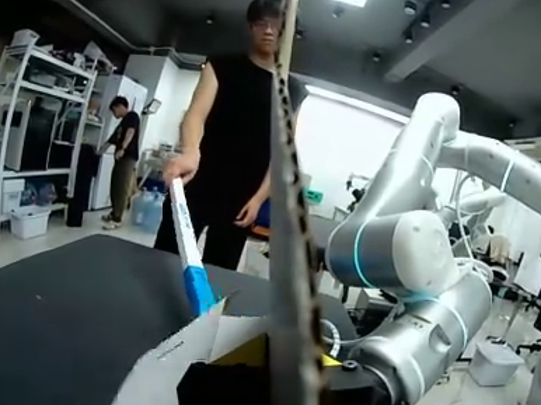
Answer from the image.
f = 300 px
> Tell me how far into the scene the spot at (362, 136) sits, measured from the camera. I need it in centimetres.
Somewhere near 470.6 cm.
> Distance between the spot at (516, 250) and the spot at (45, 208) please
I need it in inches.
Close to 288.1 in.
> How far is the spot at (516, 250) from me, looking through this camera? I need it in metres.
It's 4.131 m away.
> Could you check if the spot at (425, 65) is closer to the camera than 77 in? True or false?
False
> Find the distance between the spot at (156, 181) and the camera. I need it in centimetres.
Approximately 455.8 cm.
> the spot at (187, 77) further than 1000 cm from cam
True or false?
False
